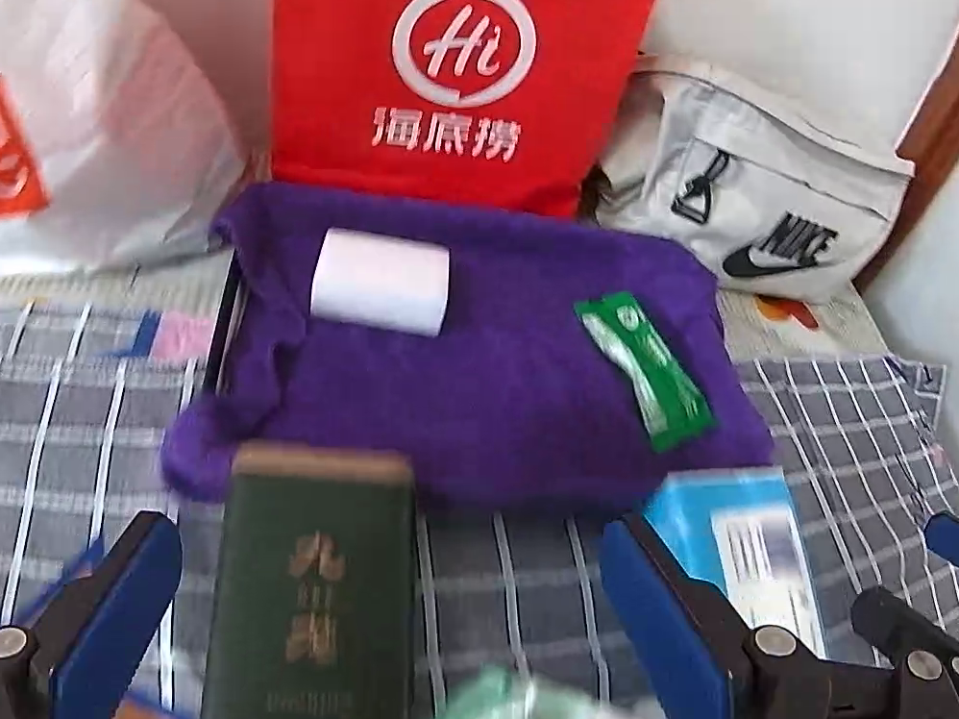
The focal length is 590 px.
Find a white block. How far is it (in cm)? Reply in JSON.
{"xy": [383, 279], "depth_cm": 35.6}
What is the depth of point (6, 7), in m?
0.189
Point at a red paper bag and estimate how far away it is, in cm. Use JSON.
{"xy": [458, 29], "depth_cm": 30.6}
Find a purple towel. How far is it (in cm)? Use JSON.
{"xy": [469, 385], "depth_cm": 35.3}
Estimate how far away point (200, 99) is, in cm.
32.4
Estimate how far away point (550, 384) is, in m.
0.364
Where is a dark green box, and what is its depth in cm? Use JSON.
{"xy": [315, 615], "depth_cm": 20.8}
